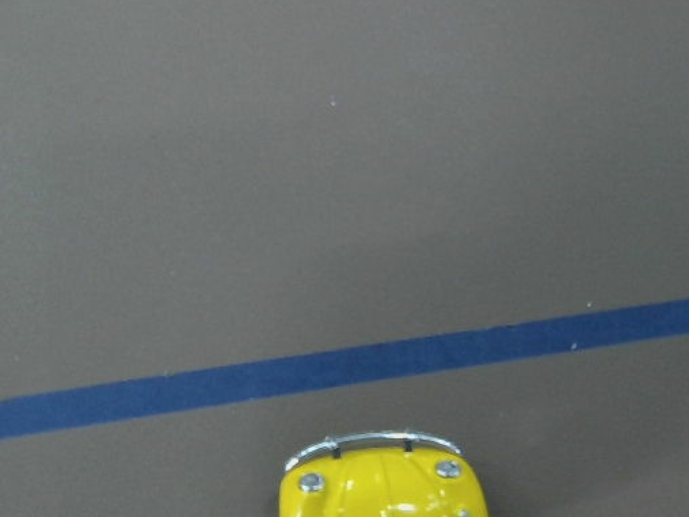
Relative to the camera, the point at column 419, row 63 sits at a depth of twenty centimetres.
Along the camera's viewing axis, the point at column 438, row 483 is fourteen centimetres out.
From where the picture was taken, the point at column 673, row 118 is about twenty-one centimetres away.
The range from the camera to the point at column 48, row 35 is nineteen centimetres.
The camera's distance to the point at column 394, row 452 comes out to fifteen centimetres.
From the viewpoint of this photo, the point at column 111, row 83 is nineteen centimetres away.
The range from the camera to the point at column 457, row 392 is eighteen centimetres.
